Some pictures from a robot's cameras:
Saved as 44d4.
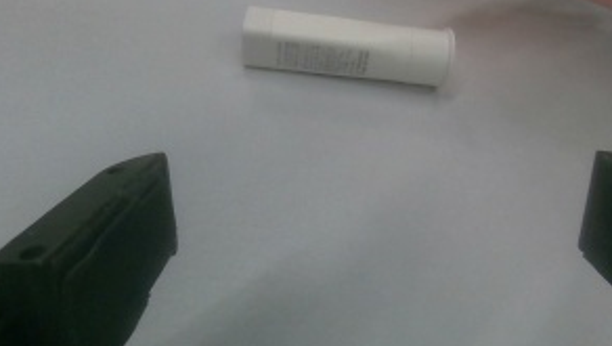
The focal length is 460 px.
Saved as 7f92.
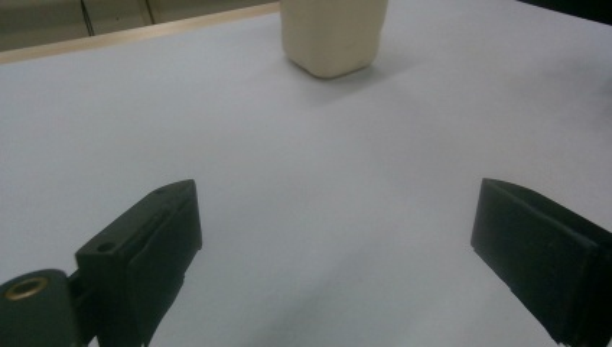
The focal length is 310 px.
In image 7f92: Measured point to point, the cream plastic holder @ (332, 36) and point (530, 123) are 0.185 m apart.
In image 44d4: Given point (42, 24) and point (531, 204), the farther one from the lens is point (42, 24).
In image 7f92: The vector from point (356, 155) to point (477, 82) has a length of 0.176 m.
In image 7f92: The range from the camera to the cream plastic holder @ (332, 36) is 0.270 m.
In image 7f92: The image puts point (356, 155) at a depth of 0.230 m.
